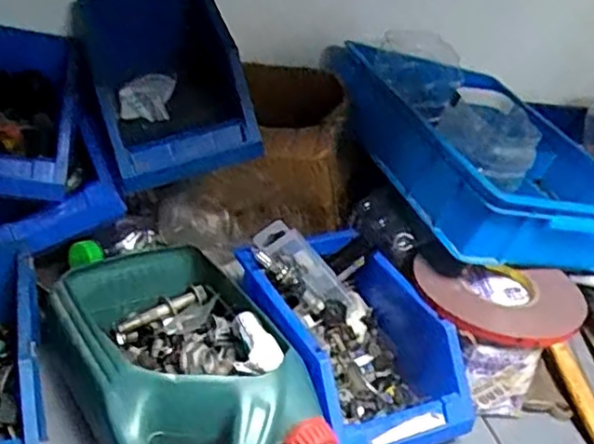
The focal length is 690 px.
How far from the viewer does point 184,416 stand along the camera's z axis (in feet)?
1.877

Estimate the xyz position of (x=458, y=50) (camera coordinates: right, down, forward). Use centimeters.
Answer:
(24.3, -25.8, 107.9)

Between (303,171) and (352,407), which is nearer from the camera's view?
(352,407)

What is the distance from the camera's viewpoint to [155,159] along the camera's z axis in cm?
70.2

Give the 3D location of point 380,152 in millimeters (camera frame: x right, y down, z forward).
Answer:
(92, -77, 783)

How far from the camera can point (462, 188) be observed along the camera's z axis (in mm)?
718

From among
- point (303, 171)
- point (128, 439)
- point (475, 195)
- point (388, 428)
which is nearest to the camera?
point (128, 439)

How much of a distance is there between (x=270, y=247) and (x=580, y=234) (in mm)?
325

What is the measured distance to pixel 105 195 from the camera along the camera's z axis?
0.702 meters

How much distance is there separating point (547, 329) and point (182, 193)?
0.403 m

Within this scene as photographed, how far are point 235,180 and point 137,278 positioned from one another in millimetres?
151

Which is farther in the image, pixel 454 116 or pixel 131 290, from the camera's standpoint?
pixel 454 116

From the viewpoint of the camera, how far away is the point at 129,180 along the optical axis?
0.697m

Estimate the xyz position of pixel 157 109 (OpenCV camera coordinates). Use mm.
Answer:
(-158, -128, 780)

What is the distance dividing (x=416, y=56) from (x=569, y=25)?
0.287 metres

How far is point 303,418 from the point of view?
58.4 centimetres

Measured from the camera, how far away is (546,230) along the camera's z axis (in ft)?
2.347

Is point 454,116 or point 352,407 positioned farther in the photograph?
point 454,116

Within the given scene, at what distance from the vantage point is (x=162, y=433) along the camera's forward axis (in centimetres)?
57.5

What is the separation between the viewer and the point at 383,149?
0.782m

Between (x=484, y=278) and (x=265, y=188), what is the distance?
0.260 metres

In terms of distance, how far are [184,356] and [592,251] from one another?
46.4 centimetres

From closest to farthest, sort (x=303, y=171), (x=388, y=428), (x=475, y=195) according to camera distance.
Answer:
(x=388, y=428), (x=475, y=195), (x=303, y=171)
